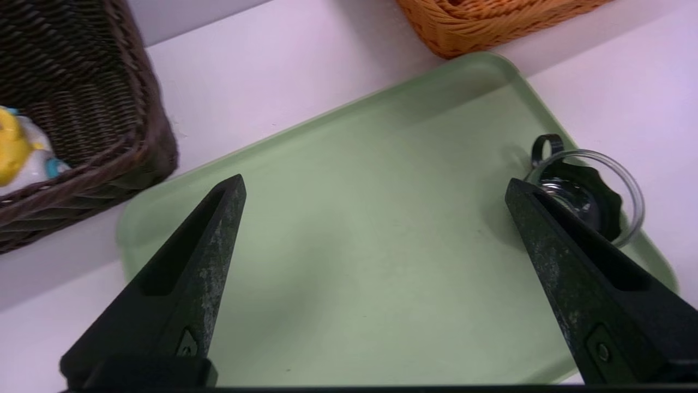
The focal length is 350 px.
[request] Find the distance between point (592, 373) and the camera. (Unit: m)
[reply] approximately 0.080 m
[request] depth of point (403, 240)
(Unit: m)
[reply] approximately 0.289 m
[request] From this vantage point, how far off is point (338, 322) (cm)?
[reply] approximately 26.9 cm
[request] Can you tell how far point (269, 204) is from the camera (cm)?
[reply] approximately 30.4 cm
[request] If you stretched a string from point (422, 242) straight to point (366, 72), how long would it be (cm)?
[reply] approximately 17.8 cm
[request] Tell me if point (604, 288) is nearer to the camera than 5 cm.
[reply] nope
